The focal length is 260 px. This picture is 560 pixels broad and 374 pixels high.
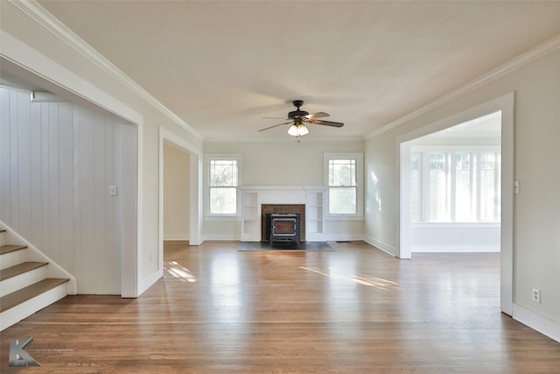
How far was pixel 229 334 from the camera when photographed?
237 cm

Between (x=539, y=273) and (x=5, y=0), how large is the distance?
15.4ft

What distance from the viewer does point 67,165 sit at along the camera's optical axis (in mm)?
3227

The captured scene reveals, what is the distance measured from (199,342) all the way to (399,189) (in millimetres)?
4291

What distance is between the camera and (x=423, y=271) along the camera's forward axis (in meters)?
4.20

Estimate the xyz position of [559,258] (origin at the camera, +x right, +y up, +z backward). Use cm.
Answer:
(244, -63, -227)

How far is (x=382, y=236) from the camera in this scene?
5695 mm

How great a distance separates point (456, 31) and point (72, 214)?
4.46 meters

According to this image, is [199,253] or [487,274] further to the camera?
[199,253]

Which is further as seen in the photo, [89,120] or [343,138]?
[343,138]

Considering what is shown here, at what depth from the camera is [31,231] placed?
3.22 metres

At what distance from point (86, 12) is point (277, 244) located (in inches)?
205

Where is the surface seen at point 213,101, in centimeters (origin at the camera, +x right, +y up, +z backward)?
(-98, 125, -377)

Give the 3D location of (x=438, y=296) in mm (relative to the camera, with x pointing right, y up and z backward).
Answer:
(1980, -1364, -3230)

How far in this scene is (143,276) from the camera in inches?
133

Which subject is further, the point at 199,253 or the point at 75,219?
the point at 199,253

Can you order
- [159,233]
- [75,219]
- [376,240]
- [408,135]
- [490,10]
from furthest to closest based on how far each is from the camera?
[376,240] → [408,135] → [159,233] → [75,219] → [490,10]

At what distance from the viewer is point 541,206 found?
7.93 ft

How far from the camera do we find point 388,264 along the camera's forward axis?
458cm

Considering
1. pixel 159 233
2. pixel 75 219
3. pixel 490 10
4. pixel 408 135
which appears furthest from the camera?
pixel 408 135

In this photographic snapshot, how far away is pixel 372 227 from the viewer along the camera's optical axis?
6250 millimetres

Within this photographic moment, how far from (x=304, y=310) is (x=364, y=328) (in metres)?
0.65

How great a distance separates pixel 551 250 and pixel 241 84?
3521 millimetres
